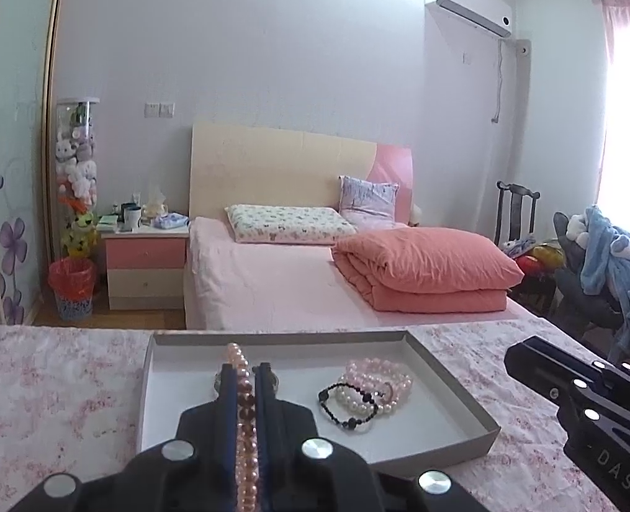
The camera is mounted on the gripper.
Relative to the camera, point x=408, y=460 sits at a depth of 273 mm.
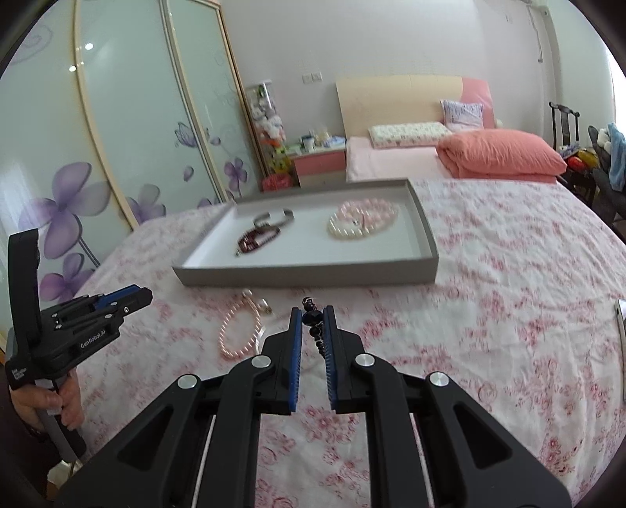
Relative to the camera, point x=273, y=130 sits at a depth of 1950 mm.
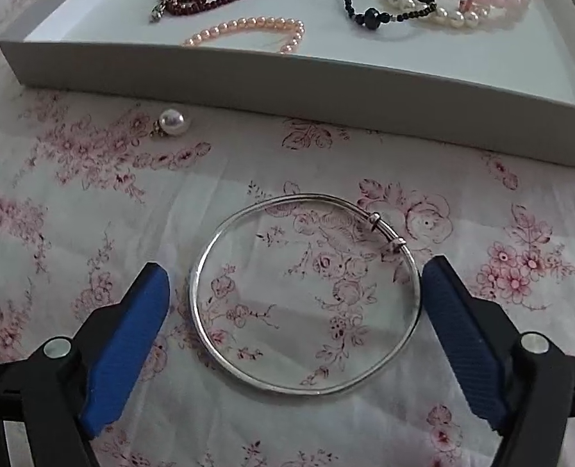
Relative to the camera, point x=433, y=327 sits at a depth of 116 mm.
